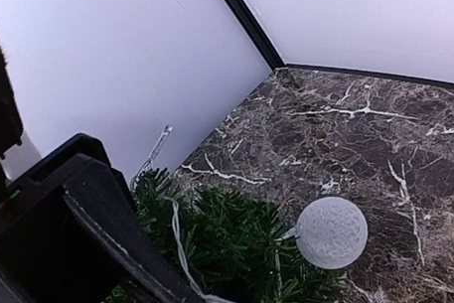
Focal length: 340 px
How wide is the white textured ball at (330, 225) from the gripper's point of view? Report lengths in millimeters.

49

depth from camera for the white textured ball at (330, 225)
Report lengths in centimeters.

22.6

